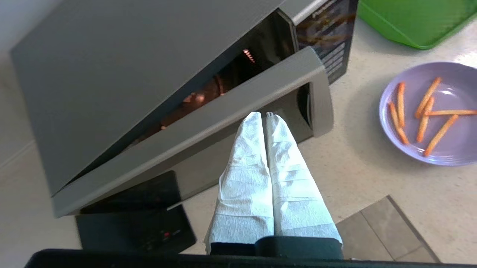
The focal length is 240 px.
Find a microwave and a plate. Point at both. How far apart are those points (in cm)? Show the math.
Microwave: at (146, 73), depth ≈ 27.5 cm
Plate: at (454, 153), depth ≈ 41.5 cm
Gap across the image ≈ 49.5 cm
Depth gap = 41.5 - 27.5 = 14.0 cm
Total distance = √(gap across the image² + depth gap²) = √(49.5² + 14.0²) = 51.4 cm
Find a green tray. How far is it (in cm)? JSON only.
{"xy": [416, 22], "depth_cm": 48.8}
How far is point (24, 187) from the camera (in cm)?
74.0
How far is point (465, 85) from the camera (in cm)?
43.7
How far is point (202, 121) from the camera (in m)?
0.241
